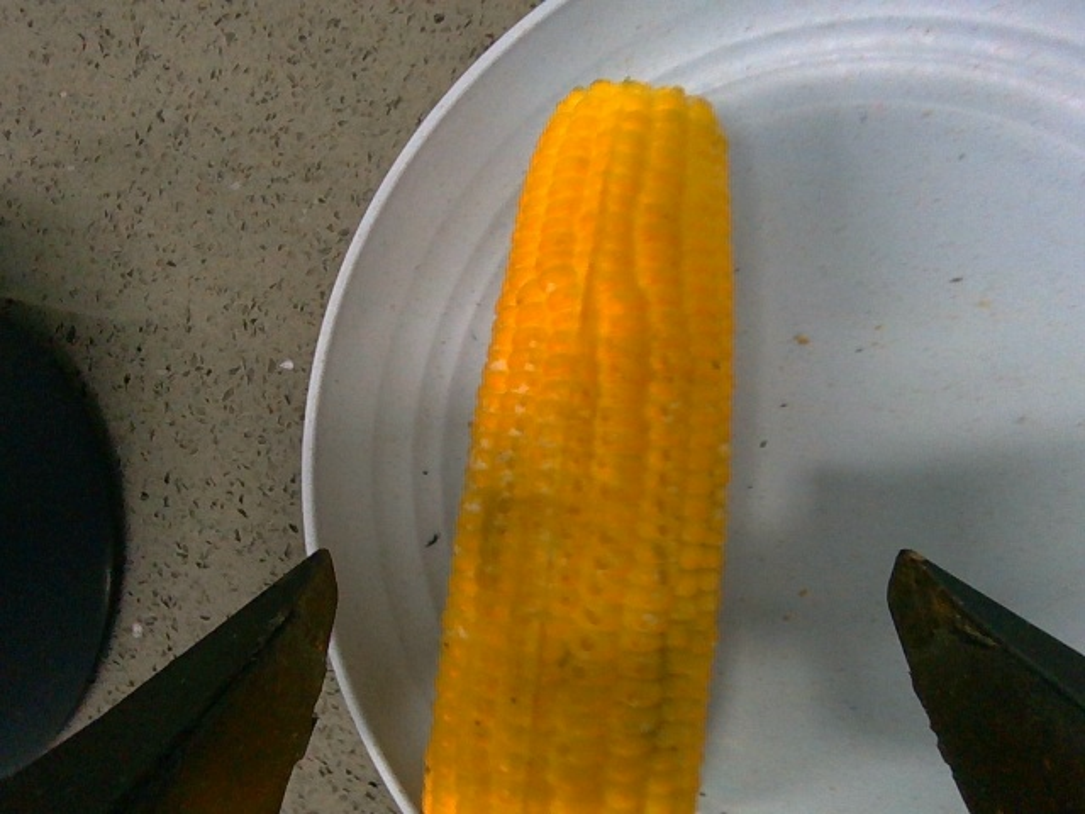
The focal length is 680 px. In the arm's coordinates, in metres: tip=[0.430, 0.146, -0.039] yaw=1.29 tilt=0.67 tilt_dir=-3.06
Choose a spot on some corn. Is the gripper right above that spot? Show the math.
Corn: at (570, 711)
Spot straight below the gripper: (604, 561)
Error right in the picture ≈ -0.006 m
Error up in the picture ≈ -0.024 m
Picture right, in the arm's axes = (cos(yaw), sin(yaw)) = (cos(1.29), sin(1.29)) = (0.277, 0.961)
Picture up, in the arm's axes = (-sin(yaw), cos(yaw)) = (-0.961, 0.277)
Move = error right × picture right + error up × picture up = -0.006 × (0.277, 0.961) + (-0.024) × (-0.961, 0.277) = (0.021, -0.012) m
Goal = tip + move = (0.430, 0.146) + (0.021, -0.012) = (0.451, 0.134) m
Distance to move = √(0.021² + (-0.012)²) = 0.024 m
Lined up (within 0.02 m)? 0.024 ≥ 0.02, so no
